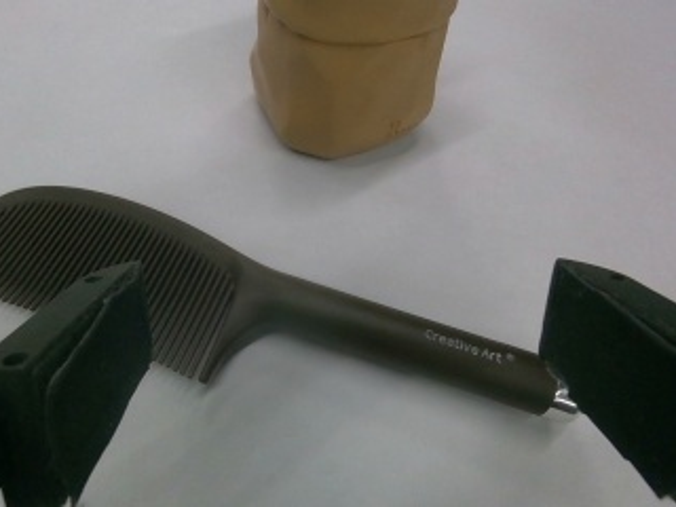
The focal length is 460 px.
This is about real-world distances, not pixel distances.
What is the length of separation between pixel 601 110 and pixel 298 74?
0.194 m

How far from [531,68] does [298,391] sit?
0.246m

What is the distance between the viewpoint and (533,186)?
0.748 ft

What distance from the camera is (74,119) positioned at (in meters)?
0.197

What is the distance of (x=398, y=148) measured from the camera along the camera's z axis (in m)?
0.225

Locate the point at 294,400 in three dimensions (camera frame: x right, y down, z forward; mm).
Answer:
(-14, 48, 149)

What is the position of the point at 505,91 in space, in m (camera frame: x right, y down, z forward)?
(0.095, -0.092, 0.269)

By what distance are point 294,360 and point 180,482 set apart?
0.051m

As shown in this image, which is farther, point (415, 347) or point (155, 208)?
point (155, 208)

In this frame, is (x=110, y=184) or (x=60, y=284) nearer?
(x=60, y=284)

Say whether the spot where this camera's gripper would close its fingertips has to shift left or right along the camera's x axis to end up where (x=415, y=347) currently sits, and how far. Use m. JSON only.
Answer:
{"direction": "right", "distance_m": 0.024}

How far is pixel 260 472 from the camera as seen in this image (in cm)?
13.6

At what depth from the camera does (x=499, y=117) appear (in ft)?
0.834

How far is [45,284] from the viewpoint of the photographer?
0.149 metres

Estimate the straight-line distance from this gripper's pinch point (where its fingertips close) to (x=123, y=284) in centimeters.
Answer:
5.1

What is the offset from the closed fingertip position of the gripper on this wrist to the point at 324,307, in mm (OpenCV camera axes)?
(-5, 10, 39)

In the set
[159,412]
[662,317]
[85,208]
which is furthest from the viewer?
[85,208]

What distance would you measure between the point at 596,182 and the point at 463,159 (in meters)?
0.069

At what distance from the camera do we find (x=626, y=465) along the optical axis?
16.1 centimetres

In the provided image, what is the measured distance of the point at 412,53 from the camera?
0.178m

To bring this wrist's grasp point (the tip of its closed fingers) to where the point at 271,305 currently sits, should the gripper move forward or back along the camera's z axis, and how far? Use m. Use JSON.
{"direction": "forward", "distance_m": 0.039}

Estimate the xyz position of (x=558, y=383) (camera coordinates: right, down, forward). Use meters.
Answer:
(0.069, 0.041, 0.151)

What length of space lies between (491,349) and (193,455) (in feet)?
0.322

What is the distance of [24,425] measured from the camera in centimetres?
5.7

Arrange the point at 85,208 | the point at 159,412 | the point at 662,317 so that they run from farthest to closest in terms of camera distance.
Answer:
the point at 85,208 → the point at 159,412 → the point at 662,317

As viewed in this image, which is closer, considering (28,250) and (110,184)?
(28,250)

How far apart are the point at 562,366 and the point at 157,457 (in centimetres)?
11.2
